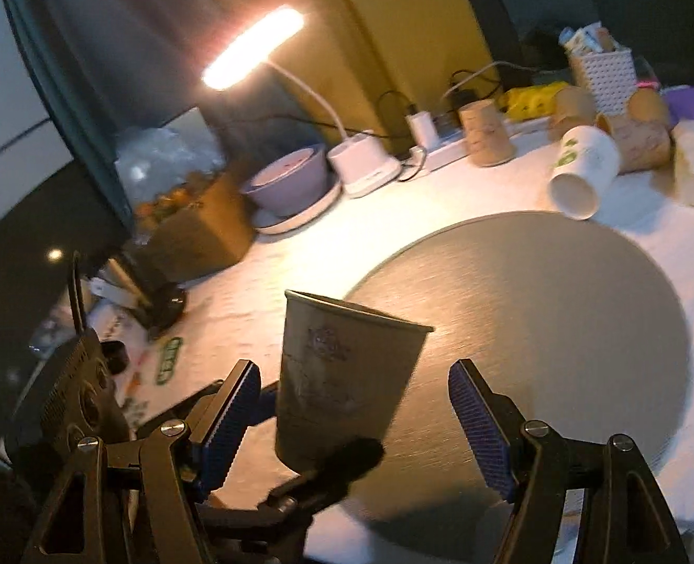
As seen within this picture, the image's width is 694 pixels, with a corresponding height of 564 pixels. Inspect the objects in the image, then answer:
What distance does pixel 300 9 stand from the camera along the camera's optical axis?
0.356 meters

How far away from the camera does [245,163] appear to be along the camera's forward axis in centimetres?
60.1

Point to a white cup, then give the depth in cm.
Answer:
[581, 167], 21.7 cm

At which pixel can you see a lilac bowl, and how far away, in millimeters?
(290, 180), 483 millimeters

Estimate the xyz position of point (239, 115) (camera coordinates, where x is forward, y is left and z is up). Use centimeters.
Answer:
(56.6, 22.1, 33.6)

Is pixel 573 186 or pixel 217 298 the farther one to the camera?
pixel 217 298

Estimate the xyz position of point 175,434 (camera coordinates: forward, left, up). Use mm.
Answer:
(68, 44, -39)

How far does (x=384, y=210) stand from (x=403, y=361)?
0.352m

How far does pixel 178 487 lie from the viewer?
2.02 inches

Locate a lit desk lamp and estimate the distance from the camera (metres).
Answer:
(359, 159), 0.523 metres

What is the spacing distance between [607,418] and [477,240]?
21.6cm

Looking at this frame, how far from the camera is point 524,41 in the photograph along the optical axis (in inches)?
15.93

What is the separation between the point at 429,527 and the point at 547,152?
46.2cm

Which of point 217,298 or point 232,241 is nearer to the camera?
point 217,298

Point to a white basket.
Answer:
[602,71]

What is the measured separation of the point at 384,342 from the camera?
0.120 metres

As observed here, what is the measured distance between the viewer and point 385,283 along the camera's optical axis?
1.065 ft

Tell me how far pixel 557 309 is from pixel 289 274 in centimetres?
32.8

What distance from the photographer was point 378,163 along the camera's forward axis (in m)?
0.532

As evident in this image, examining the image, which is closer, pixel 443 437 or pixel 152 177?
pixel 443 437

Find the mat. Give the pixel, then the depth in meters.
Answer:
(542, 332), 0.197 meters

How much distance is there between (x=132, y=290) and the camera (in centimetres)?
47.8
